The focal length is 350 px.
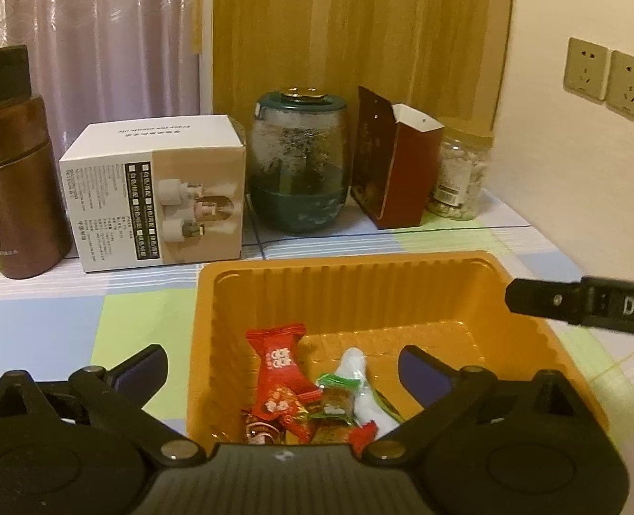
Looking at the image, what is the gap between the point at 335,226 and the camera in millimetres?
465

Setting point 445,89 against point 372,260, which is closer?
point 372,260

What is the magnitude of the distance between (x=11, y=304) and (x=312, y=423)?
12.95 inches

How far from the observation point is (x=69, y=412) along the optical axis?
0.07 m

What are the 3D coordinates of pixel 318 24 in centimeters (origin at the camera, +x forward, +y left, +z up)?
(40.7, -1.0, 31.3)

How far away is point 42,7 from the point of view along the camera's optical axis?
2.336 feet

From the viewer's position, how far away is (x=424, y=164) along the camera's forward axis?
1.388ft

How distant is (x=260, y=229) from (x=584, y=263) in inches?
19.63

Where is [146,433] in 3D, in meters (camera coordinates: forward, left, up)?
(0.060, 0.034, -0.036)

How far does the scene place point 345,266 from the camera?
11.46 inches

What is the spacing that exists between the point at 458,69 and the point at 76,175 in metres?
0.57

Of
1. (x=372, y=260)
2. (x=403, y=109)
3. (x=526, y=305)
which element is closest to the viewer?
(x=526, y=305)

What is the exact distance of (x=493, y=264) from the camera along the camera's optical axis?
1.015 feet

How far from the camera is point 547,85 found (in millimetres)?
450

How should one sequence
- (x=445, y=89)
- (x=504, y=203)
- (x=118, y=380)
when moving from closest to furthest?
(x=118, y=380), (x=445, y=89), (x=504, y=203)

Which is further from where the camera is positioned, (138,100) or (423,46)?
(138,100)

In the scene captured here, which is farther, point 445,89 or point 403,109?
point 445,89

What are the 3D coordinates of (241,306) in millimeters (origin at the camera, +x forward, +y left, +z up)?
(282, 60, -40)

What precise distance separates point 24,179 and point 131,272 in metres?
0.16

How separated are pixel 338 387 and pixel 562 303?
0.518 ft

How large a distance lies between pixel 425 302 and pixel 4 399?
0.32 metres

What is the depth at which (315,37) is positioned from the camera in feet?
1.37

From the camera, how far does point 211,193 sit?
0.33 metres
